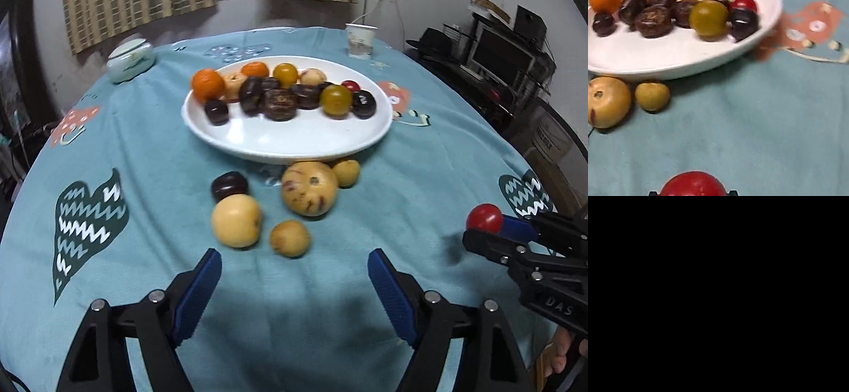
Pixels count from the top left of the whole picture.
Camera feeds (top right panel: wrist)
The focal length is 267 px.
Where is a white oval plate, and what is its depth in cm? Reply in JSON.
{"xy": [633, 52], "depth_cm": 27.7}
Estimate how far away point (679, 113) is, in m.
0.216
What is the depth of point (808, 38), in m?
0.255
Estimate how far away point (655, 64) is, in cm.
25.6
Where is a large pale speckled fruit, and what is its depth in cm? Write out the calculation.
Position in the image: (605, 100)
Opposite edges: (589, 124), (620, 79)
Size in the image = sqrt((620 - 589)^2 + (124 - 79)^2) = 55 px
Actual size: about 4.5 cm
Distance from the camera = focal length * actual size / size in the image = 267 * 4.5 / 55 = 21.8 cm
